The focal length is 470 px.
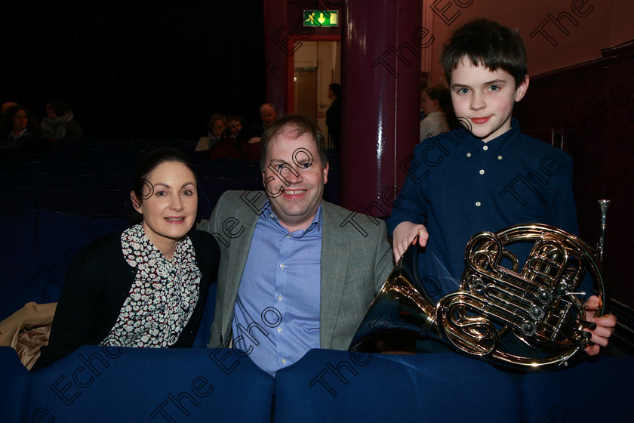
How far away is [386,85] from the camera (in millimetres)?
2705

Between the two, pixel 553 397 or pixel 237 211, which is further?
pixel 237 211

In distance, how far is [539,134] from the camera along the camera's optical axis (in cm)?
411

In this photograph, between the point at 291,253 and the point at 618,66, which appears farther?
the point at 618,66

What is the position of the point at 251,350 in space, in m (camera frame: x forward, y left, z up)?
(1.63, 0.23, -0.48)

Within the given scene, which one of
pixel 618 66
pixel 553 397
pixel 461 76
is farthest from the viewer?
pixel 618 66

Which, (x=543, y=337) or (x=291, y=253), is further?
(x=291, y=253)

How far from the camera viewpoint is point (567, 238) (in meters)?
1.20

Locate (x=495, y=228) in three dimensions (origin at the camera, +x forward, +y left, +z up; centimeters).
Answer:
(144, -55, -5)

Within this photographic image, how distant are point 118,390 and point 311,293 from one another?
27.2 inches

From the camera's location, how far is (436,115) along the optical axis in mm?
4184

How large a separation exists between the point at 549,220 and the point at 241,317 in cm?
108

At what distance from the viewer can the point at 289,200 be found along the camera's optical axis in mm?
1650

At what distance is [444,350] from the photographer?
148 centimetres

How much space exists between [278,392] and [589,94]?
3333 mm

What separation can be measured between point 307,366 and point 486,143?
2.91 feet

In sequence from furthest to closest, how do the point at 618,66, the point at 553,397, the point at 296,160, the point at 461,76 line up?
the point at 618,66 → the point at 296,160 → the point at 461,76 → the point at 553,397

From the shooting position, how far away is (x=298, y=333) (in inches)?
64.3

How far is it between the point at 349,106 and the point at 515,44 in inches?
58.2

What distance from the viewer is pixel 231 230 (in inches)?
69.8

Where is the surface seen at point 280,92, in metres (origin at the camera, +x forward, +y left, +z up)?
(11.27, 0.89, 2.87)

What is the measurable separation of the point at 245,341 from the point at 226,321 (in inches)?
4.0

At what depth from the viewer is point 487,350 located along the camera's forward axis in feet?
4.07
